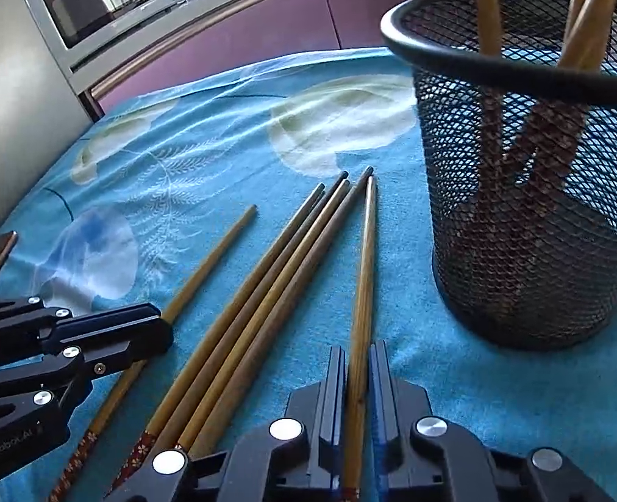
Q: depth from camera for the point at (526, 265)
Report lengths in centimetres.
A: 8.8 centimetres
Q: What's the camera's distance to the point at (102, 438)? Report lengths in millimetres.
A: 140 millimetres
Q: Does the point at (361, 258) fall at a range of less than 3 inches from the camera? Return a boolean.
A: False
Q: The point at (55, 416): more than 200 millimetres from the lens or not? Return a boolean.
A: False
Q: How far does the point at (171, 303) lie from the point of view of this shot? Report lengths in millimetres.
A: 177 millimetres
